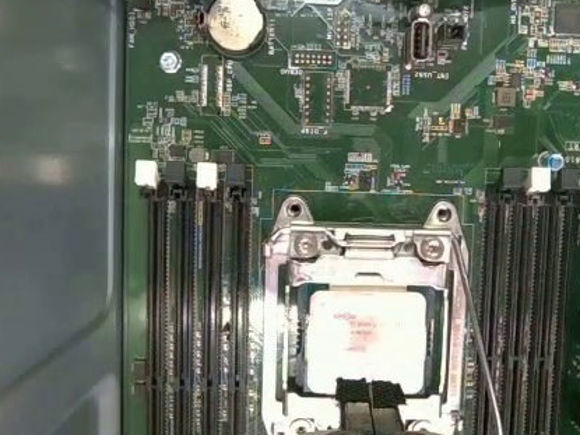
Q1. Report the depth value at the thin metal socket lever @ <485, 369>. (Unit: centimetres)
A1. ~21.0 centimetres

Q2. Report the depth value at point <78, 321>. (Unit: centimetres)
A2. ~18.5 centimetres

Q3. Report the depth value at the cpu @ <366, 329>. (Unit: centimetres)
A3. ~20.5 centimetres

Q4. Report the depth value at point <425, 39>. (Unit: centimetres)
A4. ~18.9 centimetres

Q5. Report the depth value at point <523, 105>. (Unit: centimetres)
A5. ~20.1 centimetres

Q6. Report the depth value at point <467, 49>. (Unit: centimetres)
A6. ~20.0 centimetres

